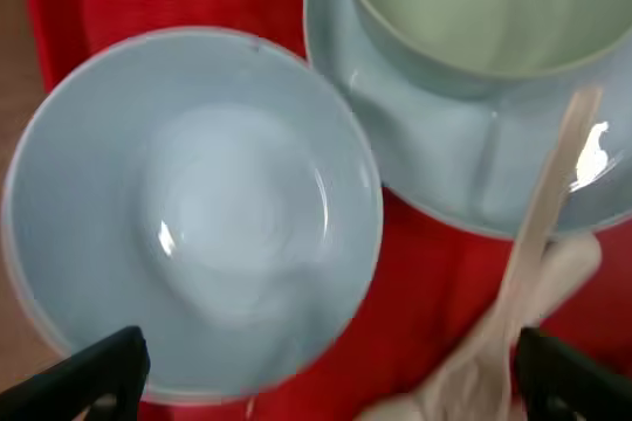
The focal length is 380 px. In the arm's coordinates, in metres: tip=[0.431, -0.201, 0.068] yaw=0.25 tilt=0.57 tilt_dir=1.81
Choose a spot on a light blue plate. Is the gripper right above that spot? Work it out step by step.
Light blue plate: pixel (427, 153)
Where the gripper would land: (330, 329)
Offset right in the image ≈ 0.042 m
Offset up in the image ≈ 0.067 m
Image right, in the arm's axes = (cos(yaw), sin(yaw)) = (cos(0.25), sin(0.25)) = (0.969, 0.247)
Image up, in the arm's axes = (-sin(yaw), cos(yaw)) = (-0.247, 0.969)
Move = offset right × image right + offset up × image up = 0.042 × (0.969, 0.247) + 0.067 × (-0.247, 0.969) = (0.024, 0.075) m
Goal = tip + move = (0.431, -0.201) + (0.024, 0.075) = (0.455, -0.126) m
Length of the move = √(0.024² + 0.075²) = 0.079 m
Lined up (within 0.02 m)? 0.079 ≥ 0.02, so no
